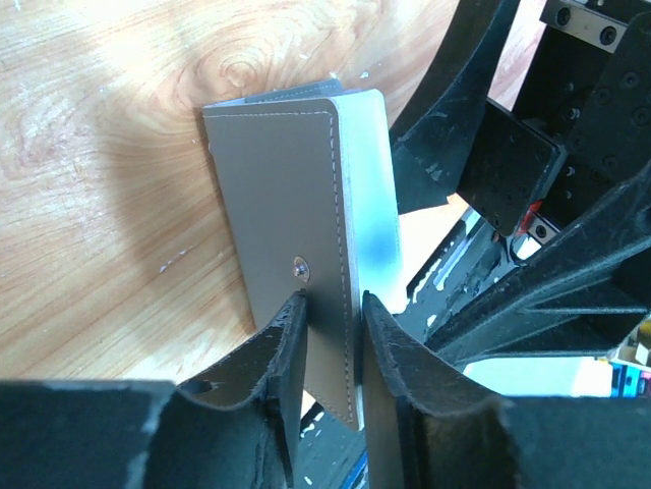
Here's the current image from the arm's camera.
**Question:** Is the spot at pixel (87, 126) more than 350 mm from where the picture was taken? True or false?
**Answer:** False

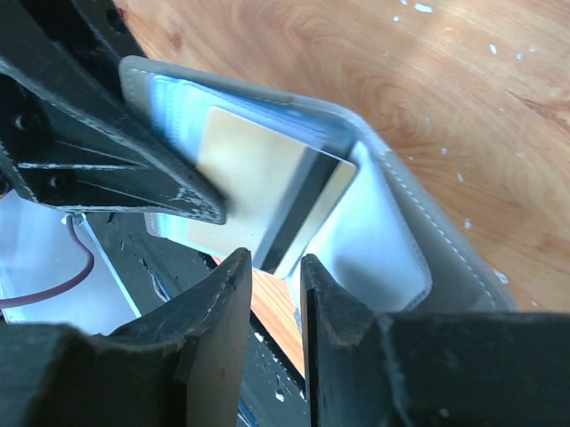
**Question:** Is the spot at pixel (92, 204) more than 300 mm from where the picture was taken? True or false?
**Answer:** False

